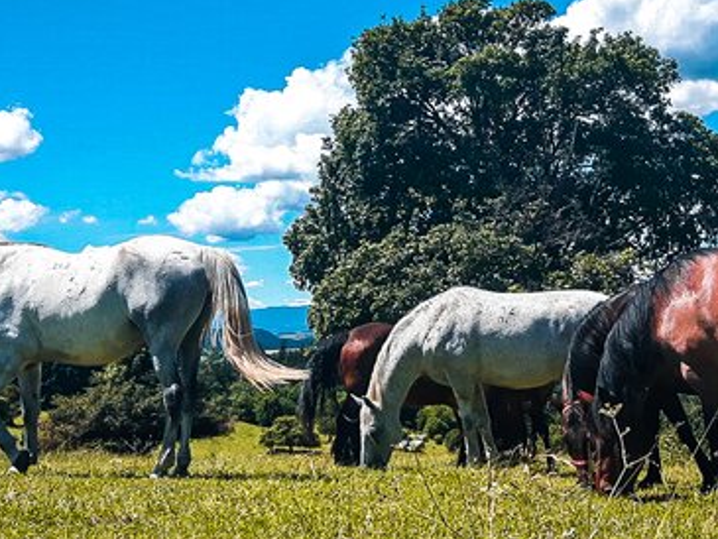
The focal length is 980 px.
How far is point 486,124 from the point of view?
3190 centimetres

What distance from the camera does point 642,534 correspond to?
522cm

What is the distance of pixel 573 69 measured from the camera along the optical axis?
30415mm

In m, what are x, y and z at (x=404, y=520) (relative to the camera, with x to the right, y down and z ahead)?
(0.27, 1.51, 5.88)

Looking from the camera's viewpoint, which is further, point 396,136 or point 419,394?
point 396,136

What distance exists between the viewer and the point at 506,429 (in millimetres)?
14346

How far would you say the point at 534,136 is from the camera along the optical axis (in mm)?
31746

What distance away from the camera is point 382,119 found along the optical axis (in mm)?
31842

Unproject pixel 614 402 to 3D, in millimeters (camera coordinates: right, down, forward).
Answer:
(2349, 1217, 8890)

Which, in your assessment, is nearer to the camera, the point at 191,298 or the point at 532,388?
the point at 191,298

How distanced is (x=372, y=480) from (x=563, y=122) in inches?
970

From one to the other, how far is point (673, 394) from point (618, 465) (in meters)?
3.00

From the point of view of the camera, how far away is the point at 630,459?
8.53 metres

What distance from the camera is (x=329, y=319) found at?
90.5ft

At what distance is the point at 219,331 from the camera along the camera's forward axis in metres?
10.9

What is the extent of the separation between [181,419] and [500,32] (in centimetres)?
2466

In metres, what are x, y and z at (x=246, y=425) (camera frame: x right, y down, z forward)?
(-5.15, 7.20, 45.36)

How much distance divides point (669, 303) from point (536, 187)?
2166 cm

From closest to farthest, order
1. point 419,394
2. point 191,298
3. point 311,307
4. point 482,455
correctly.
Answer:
point 191,298
point 482,455
point 419,394
point 311,307

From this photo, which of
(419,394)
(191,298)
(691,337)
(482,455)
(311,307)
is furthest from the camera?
(311,307)

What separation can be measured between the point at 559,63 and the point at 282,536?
91.2 feet

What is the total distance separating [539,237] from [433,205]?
3.74 m

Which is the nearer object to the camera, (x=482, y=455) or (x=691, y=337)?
(x=691, y=337)
